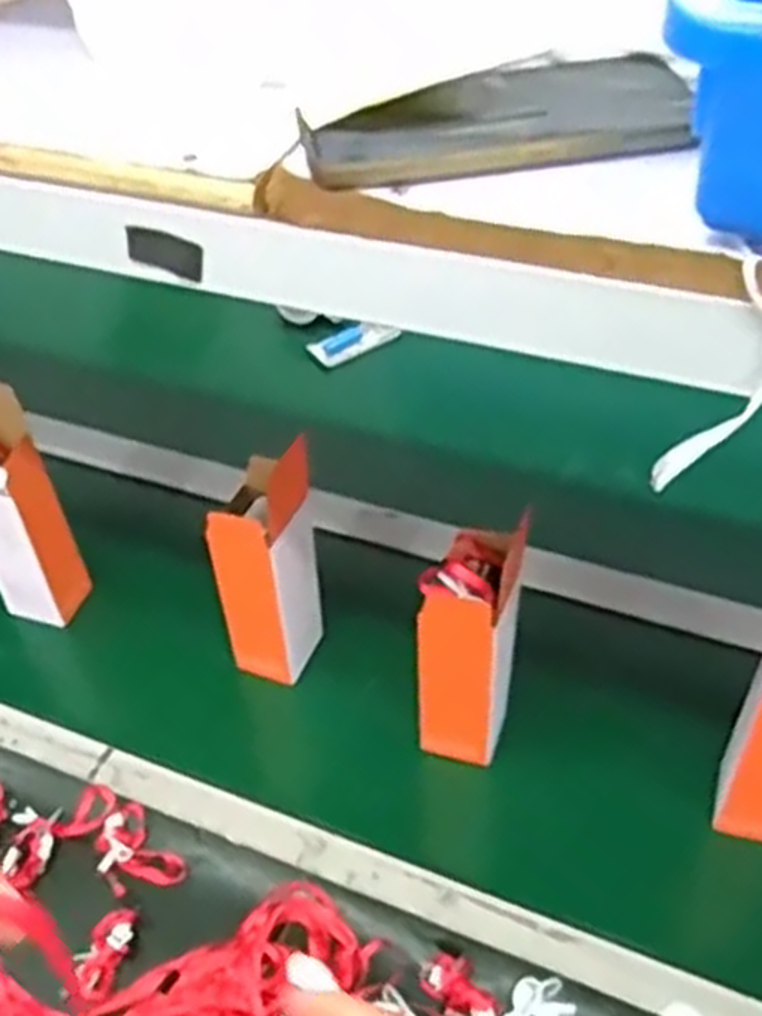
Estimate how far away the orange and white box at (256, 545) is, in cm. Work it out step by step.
Edges: (255, 455), (274, 682)
Real span ≈ 18.7 cm
Span in pixels = √((274 - 255)² + (682 - 455)²) = 228 px
Focal length ≈ 1110 px
Distance from the camera = focal length · real span / span in pixels = 1110 · 18.7 / 228 = 91.0 cm
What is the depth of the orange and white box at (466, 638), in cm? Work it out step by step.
Edges: (477, 530), (449, 759)
Real span ≈ 17.4 cm
Span in pixels = √((477 - 449)² + (759 - 530)²) = 231 px
Distance from the camera = focal length · real span / span in pixels = 1110 · 17.4 / 231 = 83.6 cm
